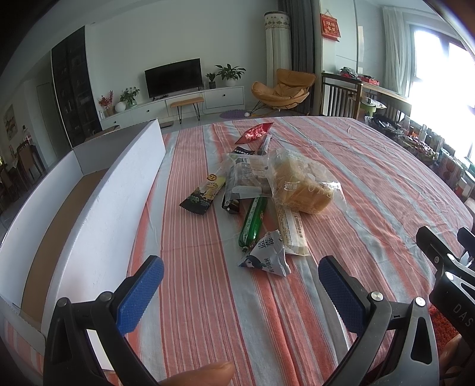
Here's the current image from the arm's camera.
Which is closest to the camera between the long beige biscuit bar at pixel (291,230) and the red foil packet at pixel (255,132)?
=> The long beige biscuit bar
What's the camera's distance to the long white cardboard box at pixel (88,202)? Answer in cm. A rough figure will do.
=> 16 cm
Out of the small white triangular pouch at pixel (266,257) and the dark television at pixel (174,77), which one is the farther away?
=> The dark television
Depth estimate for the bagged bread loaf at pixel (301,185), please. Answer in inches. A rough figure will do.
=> 9 in
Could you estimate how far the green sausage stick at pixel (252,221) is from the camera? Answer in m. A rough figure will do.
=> 0.24 m
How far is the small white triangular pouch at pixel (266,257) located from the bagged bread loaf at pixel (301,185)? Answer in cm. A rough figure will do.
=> 10 cm
